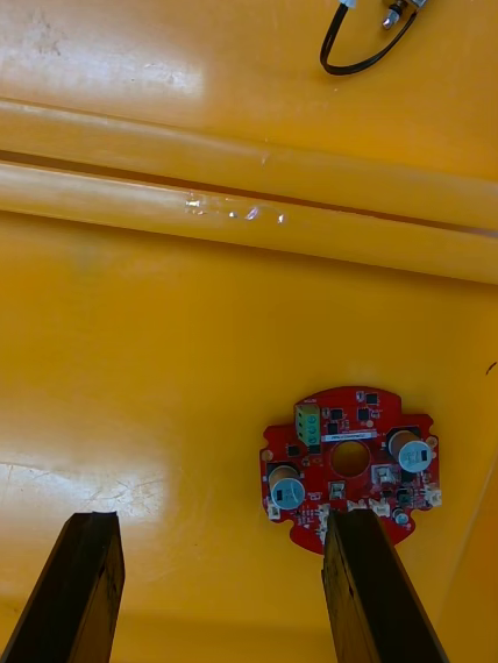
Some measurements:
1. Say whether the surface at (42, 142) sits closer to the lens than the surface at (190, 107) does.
Yes
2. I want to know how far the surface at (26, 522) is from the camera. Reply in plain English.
Looking through the camera, the surface at (26, 522) is about 247 mm away.
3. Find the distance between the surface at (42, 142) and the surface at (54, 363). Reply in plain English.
A straight line from the surface at (42, 142) to the surface at (54, 363) would be 119 mm long.
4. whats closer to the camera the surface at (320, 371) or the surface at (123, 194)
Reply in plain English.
In the depth comparison of the surface at (320, 371) and the surface at (123, 194), the closer one is the surface at (123, 194).
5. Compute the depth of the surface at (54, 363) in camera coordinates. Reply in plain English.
The camera is separated from the surface at (54, 363) by 220 mm.
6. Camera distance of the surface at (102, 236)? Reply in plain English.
Relative to the camera, the surface at (102, 236) sits at a depth of 203 mm.
